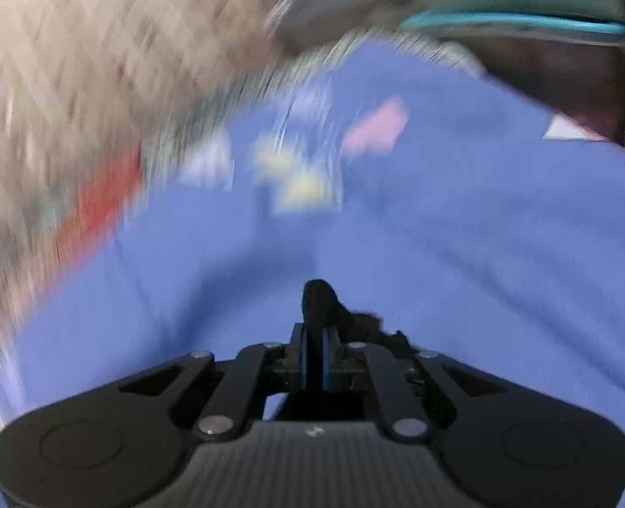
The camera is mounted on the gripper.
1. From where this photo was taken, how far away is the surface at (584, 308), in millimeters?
Roughly 133 millimeters.
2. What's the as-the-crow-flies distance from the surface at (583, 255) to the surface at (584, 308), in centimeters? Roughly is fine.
Close to 4 centimeters.
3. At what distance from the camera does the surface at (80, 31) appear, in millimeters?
596 millimeters or so.
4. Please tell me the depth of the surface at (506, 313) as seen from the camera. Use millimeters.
Roughly 161 millimeters from the viewpoint.
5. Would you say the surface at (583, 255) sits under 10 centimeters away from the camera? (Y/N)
N
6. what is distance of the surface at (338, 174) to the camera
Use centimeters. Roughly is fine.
Somewhere near 29 centimeters.
